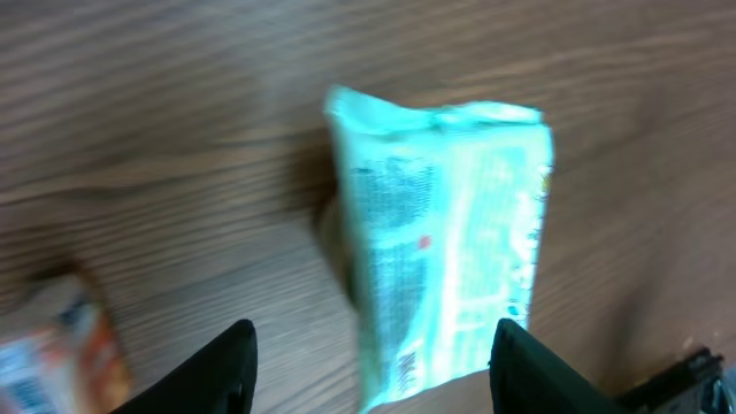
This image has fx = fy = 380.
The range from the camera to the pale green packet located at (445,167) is 11 centimetres.
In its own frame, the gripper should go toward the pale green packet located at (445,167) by 2 centimetres to the right and 3 centimetres up.
